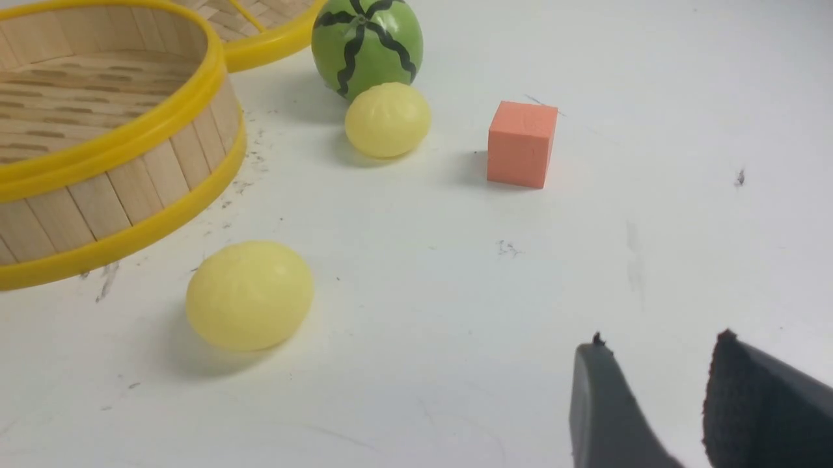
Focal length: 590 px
Which side of the striped watermelon ball would I tap, left or right as seen in the image, to move it farther from the orange cube @ [522, 130]?
A) right
B) left
Answer:
A)
Were the wrist camera rolled upside down about its lens axis, would the striped watermelon ball show up to the right or left of the orange cube @ [522, 130]?
A) left
B) right
Answer:
B)
If you rotated this photo by 180 degrees, would the striped watermelon ball be the higher of the two, compared with the orange cube @ [522, 130]?
A) yes
B) no
Answer:
B)
